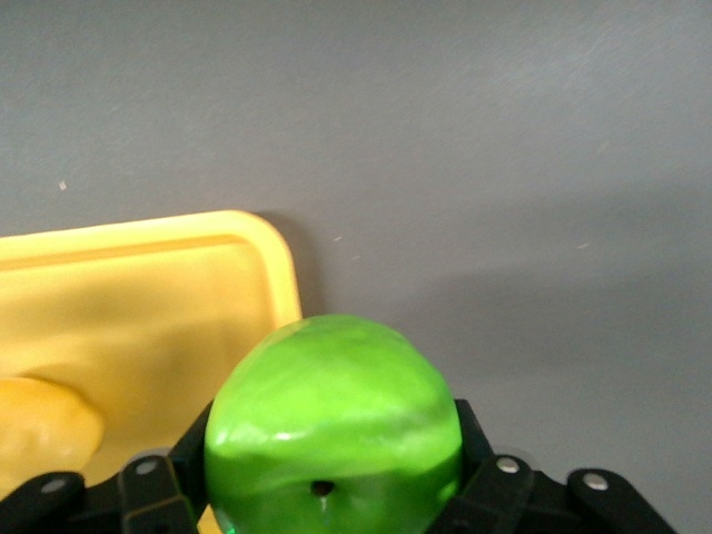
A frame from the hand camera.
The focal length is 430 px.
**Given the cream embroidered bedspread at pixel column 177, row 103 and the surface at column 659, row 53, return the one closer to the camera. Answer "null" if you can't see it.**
null

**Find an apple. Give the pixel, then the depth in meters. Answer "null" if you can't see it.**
column 335, row 427, 0.121 metres

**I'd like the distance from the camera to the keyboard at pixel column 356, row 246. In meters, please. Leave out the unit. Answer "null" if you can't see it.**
null

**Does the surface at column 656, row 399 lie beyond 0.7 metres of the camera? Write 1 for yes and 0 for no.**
0

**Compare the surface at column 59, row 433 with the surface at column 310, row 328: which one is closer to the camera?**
surface at column 310, row 328

